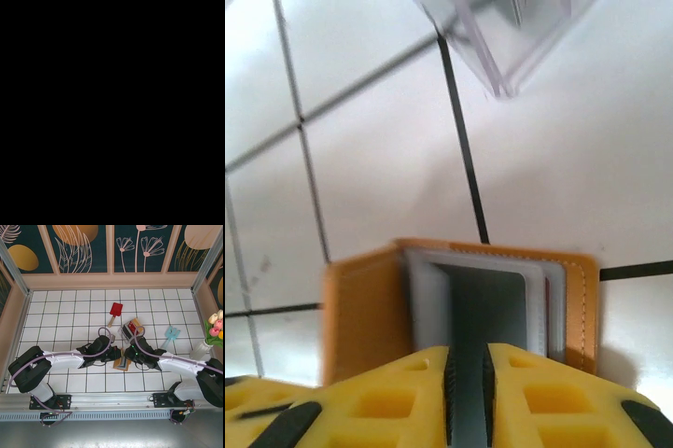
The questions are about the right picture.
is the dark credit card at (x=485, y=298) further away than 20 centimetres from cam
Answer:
No.
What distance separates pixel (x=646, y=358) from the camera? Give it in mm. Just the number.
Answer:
110
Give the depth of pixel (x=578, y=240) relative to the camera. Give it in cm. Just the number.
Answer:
12
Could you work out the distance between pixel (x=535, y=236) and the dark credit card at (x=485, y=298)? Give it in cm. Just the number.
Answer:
3
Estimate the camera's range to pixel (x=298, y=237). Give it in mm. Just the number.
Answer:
214
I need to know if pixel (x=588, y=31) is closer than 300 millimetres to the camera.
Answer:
Yes.
